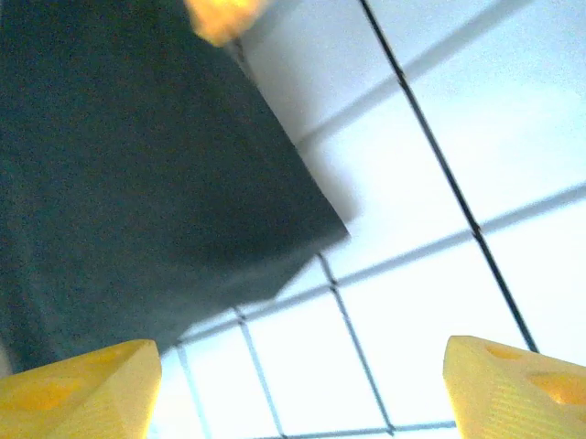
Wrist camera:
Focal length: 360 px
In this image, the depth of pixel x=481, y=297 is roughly 0.198 m.
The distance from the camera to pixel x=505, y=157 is 0.187 m.
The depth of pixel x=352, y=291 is 0.245 m.
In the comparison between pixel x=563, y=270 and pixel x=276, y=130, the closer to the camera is pixel x=563, y=270.
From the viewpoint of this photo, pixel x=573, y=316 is 0.174 m away.
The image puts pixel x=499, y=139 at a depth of 0.188 m.
